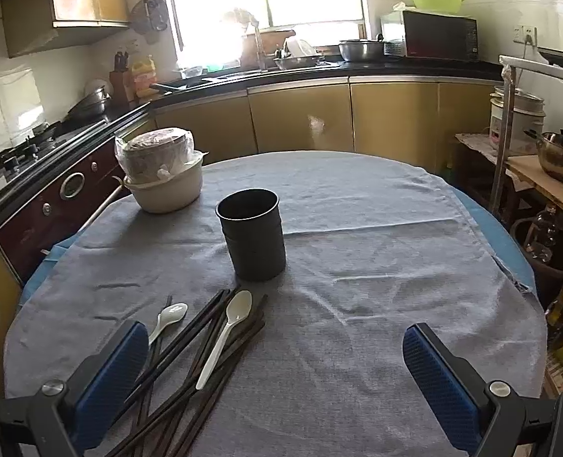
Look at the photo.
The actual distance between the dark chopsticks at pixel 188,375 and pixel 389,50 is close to 169 cm.
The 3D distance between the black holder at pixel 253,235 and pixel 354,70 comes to 106 cm.
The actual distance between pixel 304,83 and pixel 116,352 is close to 125 cm.
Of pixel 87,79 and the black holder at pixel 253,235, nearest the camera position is the black holder at pixel 253,235.
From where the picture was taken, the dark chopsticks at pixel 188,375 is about 29 cm away.
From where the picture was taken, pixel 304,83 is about 115 cm away.
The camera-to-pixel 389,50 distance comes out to 137 cm.
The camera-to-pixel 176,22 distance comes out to 147 cm.
